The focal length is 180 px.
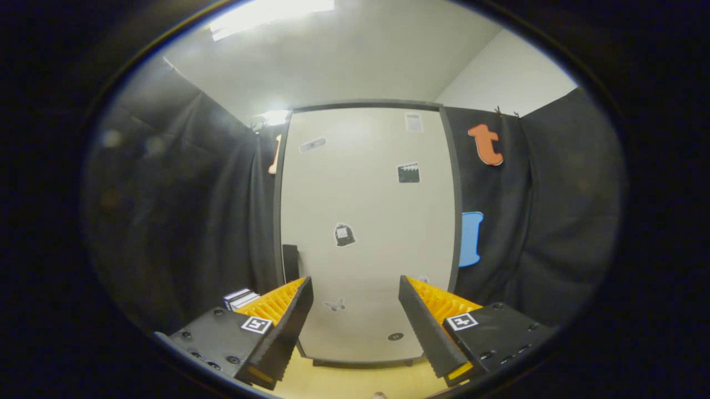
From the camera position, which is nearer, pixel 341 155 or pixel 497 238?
pixel 341 155

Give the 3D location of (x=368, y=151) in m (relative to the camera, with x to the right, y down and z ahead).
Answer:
(0.014, -0.110, 0.298)

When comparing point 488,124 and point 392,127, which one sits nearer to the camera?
point 392,127

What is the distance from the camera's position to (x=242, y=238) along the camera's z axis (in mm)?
854

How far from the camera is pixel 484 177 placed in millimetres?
764

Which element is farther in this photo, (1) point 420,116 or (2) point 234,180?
(2) point 234,180

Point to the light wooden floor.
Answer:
[355, 382]

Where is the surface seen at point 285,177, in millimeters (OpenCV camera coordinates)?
(-132, -60, 300)

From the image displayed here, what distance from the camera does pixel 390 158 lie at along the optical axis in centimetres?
29.6

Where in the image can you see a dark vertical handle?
[290,262]

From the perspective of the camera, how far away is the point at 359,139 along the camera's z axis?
0.301 metres

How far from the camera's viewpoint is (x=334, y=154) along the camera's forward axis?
30.0 centimetres

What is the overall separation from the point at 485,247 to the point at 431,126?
800mm

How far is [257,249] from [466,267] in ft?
3.714

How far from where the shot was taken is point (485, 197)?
2.501 ft

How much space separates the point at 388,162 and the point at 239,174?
3.087ft

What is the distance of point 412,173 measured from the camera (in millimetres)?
293

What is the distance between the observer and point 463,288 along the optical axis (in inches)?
30.25

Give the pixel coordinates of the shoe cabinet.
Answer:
(366, 221)

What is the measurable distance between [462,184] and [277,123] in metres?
1.246
